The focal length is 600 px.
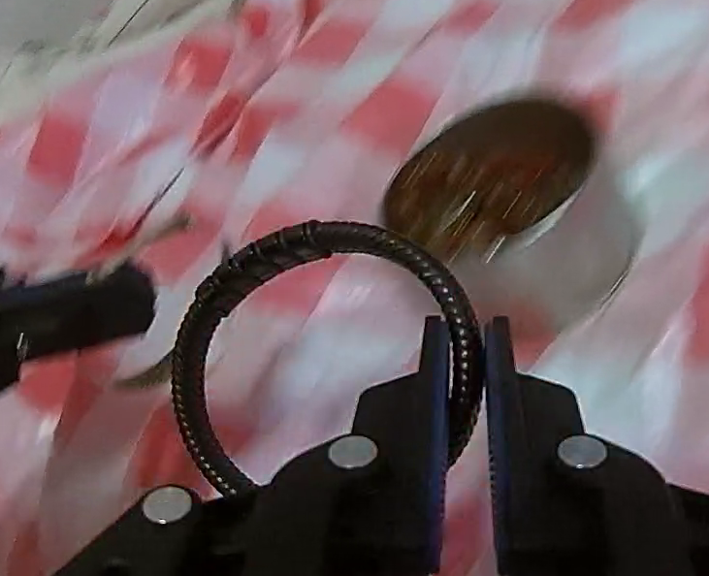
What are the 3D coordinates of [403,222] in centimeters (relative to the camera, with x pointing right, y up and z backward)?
(2.0, 2.7, -24.5)

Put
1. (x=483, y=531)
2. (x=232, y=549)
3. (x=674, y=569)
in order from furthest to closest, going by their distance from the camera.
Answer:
1. (x=483, y=531)
2. (x=232, y=549)
3. (x=674, y=569)

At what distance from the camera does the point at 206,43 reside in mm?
520

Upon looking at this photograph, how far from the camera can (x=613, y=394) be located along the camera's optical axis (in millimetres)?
175

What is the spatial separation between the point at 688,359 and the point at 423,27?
339mm

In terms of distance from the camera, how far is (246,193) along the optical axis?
1.052ft

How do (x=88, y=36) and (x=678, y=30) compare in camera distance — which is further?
(x=88, y=36)

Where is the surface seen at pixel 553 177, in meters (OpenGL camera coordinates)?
(0.085, 0.047, -0.243)

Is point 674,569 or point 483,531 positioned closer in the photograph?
point 674,569

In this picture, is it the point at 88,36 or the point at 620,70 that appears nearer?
the point at 620,70

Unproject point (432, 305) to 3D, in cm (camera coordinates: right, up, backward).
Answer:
(3.3, -0.8, -25.6)

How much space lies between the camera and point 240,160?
0.381m

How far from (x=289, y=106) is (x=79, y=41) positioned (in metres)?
0.430

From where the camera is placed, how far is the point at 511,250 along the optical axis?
192 mm

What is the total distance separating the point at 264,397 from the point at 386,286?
0.074m

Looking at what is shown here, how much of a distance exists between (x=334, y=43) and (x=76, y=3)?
0.733 metres

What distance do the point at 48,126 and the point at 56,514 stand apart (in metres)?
0.351

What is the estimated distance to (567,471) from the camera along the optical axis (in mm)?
75

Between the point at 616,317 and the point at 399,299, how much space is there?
9.8 cm

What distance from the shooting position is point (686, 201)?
20.5 centimetres

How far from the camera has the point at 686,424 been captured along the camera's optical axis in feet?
0.504

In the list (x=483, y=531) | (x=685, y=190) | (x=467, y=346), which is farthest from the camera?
(x=685, y=190)

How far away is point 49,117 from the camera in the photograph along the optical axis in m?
0.476
